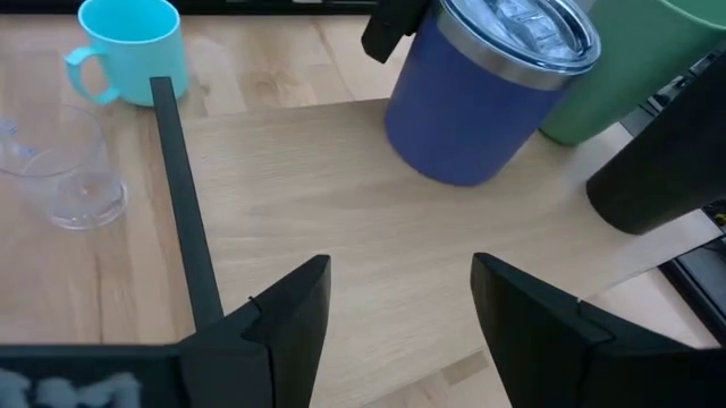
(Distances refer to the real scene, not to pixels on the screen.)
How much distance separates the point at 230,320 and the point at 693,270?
0.52 m

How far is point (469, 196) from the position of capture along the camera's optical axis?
26.9 centimetres

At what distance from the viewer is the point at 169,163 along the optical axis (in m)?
0.18

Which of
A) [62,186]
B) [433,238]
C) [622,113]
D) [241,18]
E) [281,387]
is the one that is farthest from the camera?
[241,18]

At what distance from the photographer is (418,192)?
259mm

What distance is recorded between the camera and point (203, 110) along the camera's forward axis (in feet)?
1.42

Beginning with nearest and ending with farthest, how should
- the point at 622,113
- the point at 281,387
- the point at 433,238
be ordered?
1. the point at 281,387
2. the point at 433,238
3. the point at 622,113

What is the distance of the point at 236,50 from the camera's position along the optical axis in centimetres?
50.3

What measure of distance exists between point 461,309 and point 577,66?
15.2 cm

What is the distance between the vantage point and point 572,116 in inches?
11.48

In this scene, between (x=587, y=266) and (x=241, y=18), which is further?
(x=241, y=18)

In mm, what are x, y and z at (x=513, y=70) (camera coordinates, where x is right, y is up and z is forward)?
(78, 70, 190)

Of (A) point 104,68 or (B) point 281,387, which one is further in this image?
(A) point 104,68

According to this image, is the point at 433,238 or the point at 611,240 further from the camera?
the point at 611,240

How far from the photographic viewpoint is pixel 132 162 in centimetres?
37.3

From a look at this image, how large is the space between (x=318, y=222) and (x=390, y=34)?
0.12 metres

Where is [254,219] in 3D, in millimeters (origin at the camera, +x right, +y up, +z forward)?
(-64, -8, 214)

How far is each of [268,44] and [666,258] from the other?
1.723 feet

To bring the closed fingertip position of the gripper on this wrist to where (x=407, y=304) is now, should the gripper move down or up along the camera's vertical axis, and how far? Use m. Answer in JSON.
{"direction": "down", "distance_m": 0.039}

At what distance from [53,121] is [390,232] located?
0.38 meters

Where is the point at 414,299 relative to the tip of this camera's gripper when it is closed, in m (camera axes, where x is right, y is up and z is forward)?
(0.019, -0.037, 0.105)

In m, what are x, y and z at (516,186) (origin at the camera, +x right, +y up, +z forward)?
(0.120, 0.015, 0.289)

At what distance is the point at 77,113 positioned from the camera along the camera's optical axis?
386 mm

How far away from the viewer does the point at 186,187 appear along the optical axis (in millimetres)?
176

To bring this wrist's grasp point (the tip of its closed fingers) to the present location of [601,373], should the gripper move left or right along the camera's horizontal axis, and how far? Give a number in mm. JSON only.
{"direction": "right", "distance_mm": 26}

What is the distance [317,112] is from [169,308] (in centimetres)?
20.7

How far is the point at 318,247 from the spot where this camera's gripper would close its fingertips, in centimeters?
11.3
